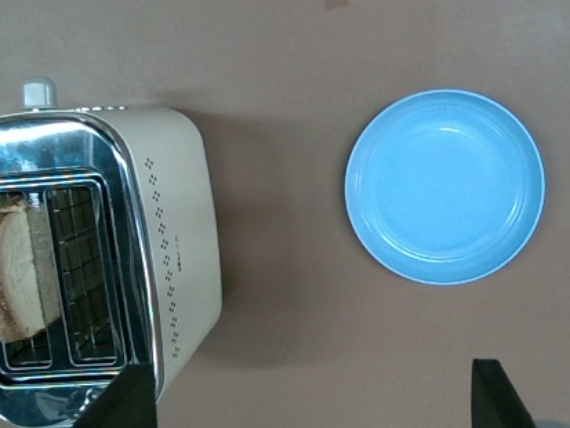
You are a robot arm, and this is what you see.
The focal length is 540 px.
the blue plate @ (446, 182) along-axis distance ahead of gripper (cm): 38.9
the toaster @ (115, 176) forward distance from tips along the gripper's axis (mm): 229
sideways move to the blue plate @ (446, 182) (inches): right by 4.2
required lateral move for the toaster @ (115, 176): left
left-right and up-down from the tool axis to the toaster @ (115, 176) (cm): left by 16.2, up by 3.7
